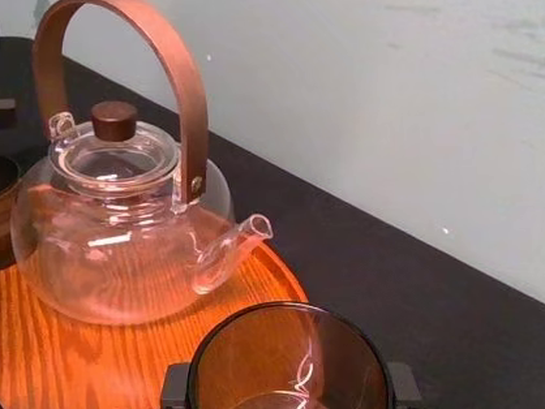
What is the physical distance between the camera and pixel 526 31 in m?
0.334

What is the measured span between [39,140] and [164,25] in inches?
12.81

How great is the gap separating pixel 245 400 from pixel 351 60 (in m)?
0.314

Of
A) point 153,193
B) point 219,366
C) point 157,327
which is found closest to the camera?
point 219,366

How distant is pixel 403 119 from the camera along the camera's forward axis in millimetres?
418

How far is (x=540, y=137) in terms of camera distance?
0.351 m

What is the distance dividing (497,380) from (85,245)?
0.262 meters

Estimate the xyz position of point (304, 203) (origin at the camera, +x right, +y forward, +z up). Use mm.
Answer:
(29, 470, 0)

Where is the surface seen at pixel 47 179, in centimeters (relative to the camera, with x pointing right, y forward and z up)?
(-13.7, 31.1, 1.5)

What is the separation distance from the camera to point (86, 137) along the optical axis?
1.032 feet

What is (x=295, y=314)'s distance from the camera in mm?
188

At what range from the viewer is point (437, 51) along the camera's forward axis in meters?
0.379

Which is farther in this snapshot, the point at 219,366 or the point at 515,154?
the point at 515,154

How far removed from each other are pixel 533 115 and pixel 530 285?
13.3 cm

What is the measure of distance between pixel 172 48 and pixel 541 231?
28.8cm

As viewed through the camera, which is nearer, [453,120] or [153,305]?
[153,305]

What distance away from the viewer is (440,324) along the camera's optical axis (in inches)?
13.84

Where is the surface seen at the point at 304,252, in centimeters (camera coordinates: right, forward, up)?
(2.5, 40.8, -3.8)

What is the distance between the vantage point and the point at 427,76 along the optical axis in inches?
15.40

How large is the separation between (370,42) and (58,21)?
233 millimetres

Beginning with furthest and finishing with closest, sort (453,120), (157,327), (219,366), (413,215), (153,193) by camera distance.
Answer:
(413,215) → (453,120) → (157,327) → (153,193) → (219,366)

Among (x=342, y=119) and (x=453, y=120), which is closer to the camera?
(x=453, y=120)

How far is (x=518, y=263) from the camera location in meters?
0.394
